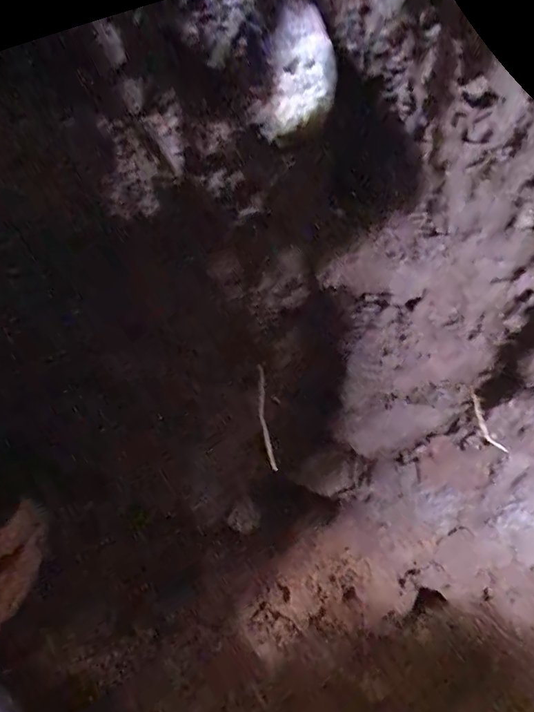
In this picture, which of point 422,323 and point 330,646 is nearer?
point 422,323

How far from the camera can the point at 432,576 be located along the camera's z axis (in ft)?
1.512

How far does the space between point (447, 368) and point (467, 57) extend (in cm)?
17.5

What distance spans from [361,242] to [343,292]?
0.109 feet

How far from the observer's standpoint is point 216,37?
7.38 inches

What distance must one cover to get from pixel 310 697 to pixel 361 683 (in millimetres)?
54

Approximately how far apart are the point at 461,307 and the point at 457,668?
409 millimetres

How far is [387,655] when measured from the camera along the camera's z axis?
0.499 metres

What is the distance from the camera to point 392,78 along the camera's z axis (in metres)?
0.231

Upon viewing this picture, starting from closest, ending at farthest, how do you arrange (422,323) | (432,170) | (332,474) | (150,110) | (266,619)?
1. (150,110)
2. (432,170)
3. (422,323)
4. (332,474)
5. (266,619)

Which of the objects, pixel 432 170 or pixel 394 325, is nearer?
pixel 432 170

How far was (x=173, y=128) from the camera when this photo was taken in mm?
199

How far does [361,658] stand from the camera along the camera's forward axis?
49.4 cm

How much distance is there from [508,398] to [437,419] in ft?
0.199

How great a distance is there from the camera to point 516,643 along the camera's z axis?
0.486 metres

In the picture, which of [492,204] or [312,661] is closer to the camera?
[492,204]

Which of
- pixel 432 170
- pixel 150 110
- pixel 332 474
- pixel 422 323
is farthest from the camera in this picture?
pixel 332 474

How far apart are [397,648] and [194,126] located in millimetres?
526

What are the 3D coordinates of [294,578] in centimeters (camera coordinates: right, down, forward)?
(2.8, 22.8, 49.1)

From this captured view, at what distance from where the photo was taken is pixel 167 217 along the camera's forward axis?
0.225 m

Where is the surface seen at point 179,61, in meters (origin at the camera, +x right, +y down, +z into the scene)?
(-0.034, -0.114, 0.187)

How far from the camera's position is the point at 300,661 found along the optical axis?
0.490 metres

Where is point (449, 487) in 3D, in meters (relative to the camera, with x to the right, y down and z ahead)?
(0.155, 0.111, 0.408)
